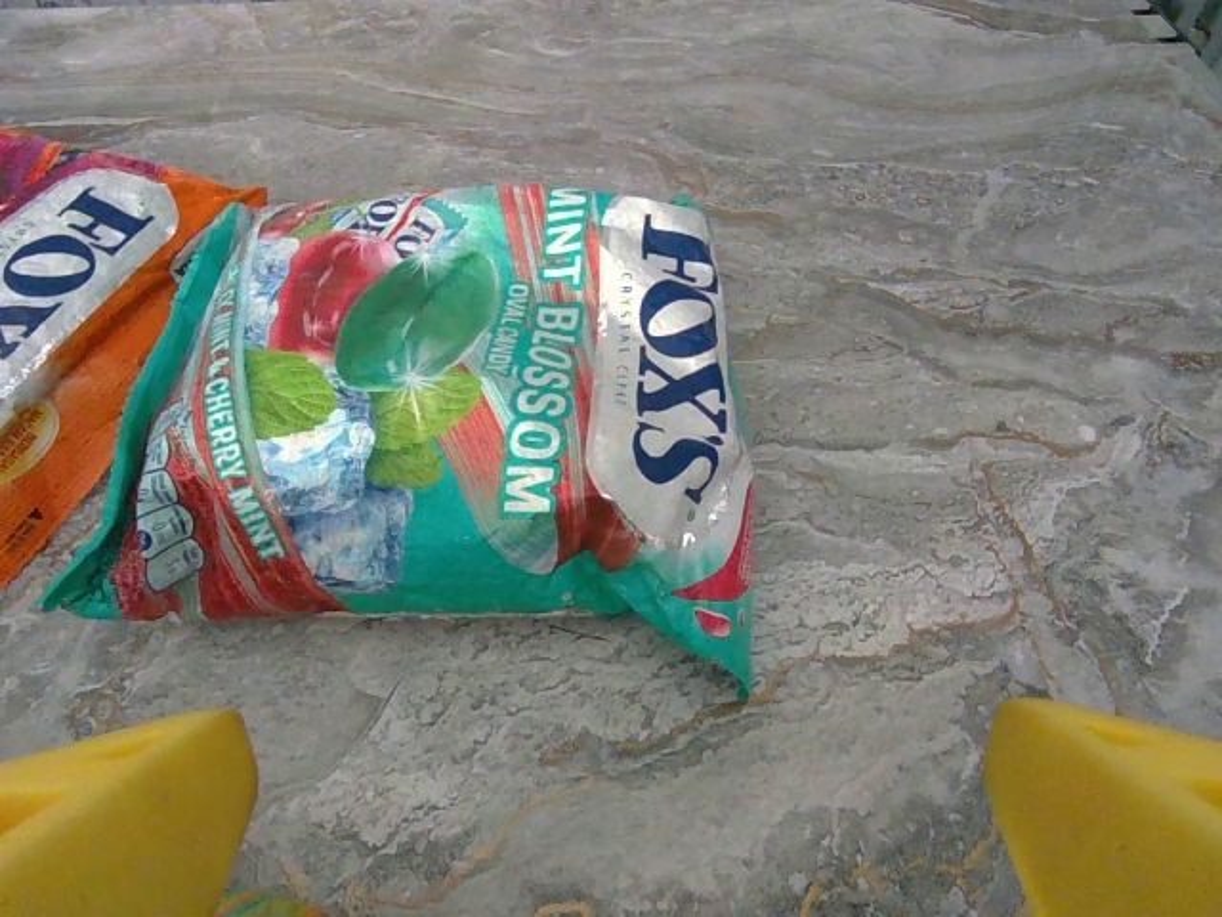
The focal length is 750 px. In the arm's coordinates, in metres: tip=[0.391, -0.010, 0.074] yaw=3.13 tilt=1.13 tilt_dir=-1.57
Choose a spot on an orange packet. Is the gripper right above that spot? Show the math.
Orange packet: at (100, 228)
Spot straight below the gripper: (630, 845)
Gap right in the image ≈ -0.141 m
Gap up in the image ≈ 0.148 m
Image right, in the arm's axes = (cos(yaw), sin(yaw)) = (cos(3.13), sin(3.13)) = (-1.000, 0.012)
Image up, in the arm's axes = (-sin(yaw), cos(yaw)) = (-0.012, -1.000)
Move = gap right × image right + gap up × image up = -0.141 × (-1.000, 0.012) + 0.148 × (-0.012, -1.000) = (0.139, -0.150) m
Target = tip + move = (0.391, -0.010) + (0.139, -0.150) = (0.530, -0.160) m
Distance to move = √(0.139² + (-0.150)²) = 0.205 m
Lined up (within 0.02 m)? 0.205 ≥ 0.02, so no
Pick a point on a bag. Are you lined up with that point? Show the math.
Bag: at (443, 402)
Spot straight below the gripper: (630, 845)
Gap right in the image ≈ -0.034 m
Gap up in the image ≈ 0.071 m
Image right, in the arm's axes = (cos(yaw), sin(yaw)) = (cos(3.13), sin(3.13)) = (-1.000, 0.012)
Image up, in the arm's axes = (-sin(yaw), cos(yaw)) = (-0.012, -1.000)
Move = gap right × image right + gap up × image up = -0.034 × (-1.000, 0.012) + 0.071 × (-0.012, -1.000) = (0.033, -0.071) m
Target = tip + move = (0.391, -0.010) + (0.033, -0.071) = (0.424, -0.081) m
Distance to move = √(0.033² + (-0.071)²) = 0.078 m
Lined up (within 0.02 m)? 0.078 ≥ 0.02, so no
